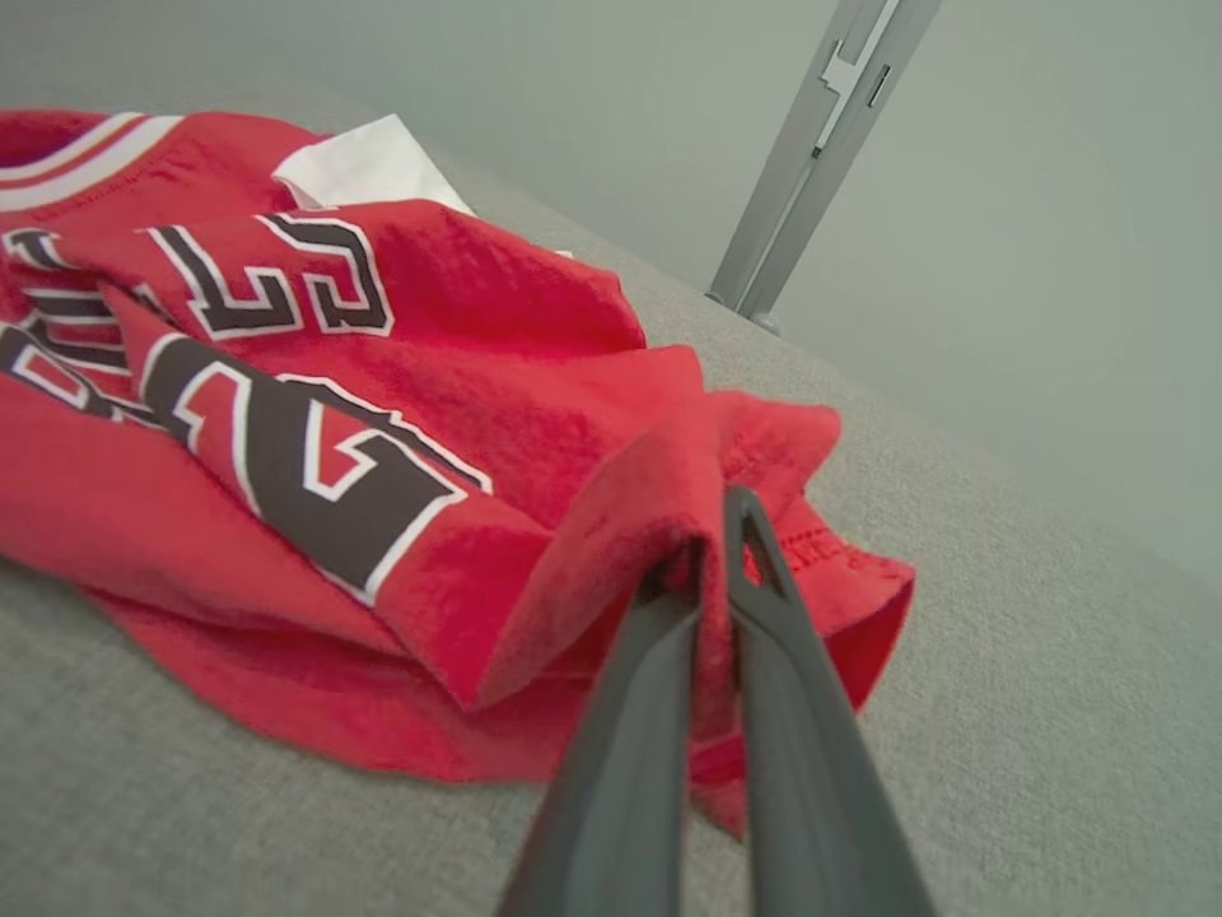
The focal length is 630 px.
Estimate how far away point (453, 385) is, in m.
0.193
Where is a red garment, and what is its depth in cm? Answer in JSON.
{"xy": [327, 424], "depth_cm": 14.6}
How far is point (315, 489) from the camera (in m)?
0.138
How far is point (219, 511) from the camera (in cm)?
13.9
